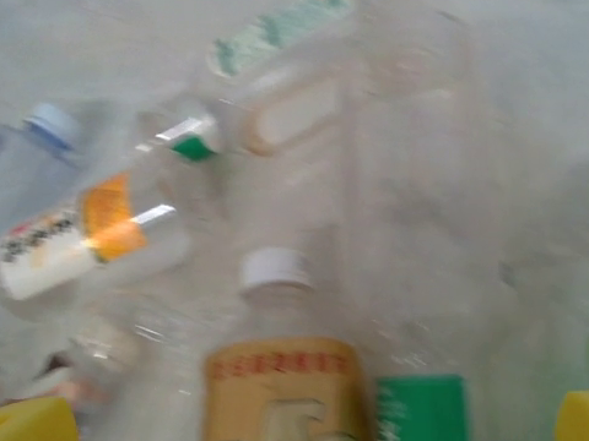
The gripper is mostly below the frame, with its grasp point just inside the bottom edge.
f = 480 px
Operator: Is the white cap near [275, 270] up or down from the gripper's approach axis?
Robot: Move down.
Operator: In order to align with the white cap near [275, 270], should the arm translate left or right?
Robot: Should be left.
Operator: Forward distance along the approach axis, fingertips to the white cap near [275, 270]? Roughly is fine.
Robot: Looks like 11 centimeters.
